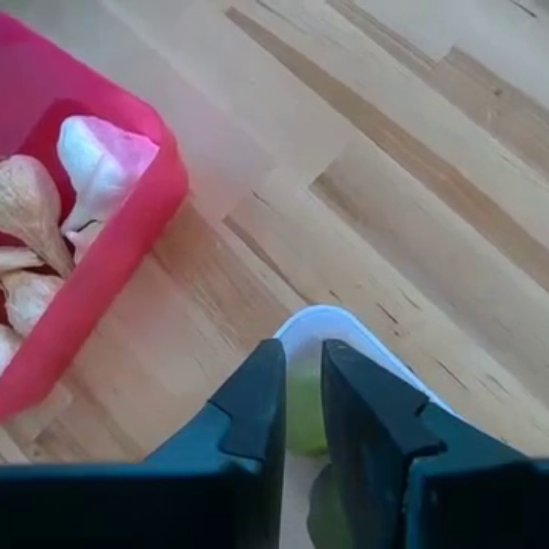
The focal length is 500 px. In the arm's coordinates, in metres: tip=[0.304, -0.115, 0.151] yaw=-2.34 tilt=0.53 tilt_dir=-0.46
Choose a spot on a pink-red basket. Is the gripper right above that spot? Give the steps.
Pink-red basket: pixel (8, 84)
Where the gripper would land: (336, 352)
Offset right in the image ≈ -0.175 m
Offset up in the image ≈ 0.144 m
Image right, in the arm's axes = (cos(yaw), sin(yaw)) = (cos(-2.34), sin(-2.34)) = (-0.696, -0.718)
Image up, in the arm's axes = (-sin(yaw), cos(yaw)) = (0.718, -0.696)
Move = offset right · image right + offset up · image up = -0.175 · (-0.696, -0.718) + 0.144 · (0.718, -0.696) = (0.225, 0.025) m
New position = tip + move = (0.304, -0.115) + (0.225, 0.025) = (0.529, -0.090) m
Length of the move = √(0.225² + 0.025²) = 0.226 m
Lined up (within 0.02 m)? 0.226 ≥ 0.02, so no
